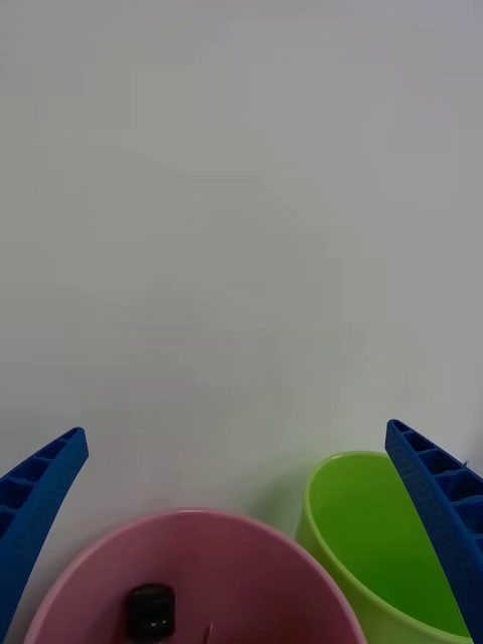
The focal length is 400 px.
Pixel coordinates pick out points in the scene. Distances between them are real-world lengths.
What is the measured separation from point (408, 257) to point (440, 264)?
0.066 meters

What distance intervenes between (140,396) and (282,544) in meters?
0.132

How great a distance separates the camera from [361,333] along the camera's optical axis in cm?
36.2

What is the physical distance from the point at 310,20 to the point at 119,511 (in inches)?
12.93

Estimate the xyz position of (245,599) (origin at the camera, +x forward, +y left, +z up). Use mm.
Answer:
(269, -3, -189)

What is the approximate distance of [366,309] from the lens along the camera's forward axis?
353 millimetres

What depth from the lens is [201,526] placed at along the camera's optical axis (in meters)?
0.262

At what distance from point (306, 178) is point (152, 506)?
0.245 m

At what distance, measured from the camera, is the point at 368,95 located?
10.85 inches

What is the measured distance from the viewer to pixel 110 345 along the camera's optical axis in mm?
212

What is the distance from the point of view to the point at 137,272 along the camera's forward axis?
0.210 metres

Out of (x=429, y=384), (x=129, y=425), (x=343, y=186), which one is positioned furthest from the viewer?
(x=429, y=384)

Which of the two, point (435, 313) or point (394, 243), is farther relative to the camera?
point (435, 313)

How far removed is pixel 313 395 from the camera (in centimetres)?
34.8

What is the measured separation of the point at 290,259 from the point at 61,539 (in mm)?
229

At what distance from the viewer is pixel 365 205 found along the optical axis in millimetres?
306

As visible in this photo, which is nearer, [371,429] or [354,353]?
[354,353]

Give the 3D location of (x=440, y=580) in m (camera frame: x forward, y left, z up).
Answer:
(0.328, -0.167, -0.214)

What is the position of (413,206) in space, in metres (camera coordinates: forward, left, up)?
(0.344, -0.151, 0.102)

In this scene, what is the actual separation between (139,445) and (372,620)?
0.559 ft

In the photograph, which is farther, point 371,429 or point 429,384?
point 429,384

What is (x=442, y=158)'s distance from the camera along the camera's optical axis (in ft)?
1.143

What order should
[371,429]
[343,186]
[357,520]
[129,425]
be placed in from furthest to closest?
[371,429], [357,520], [343,186], [129,425]
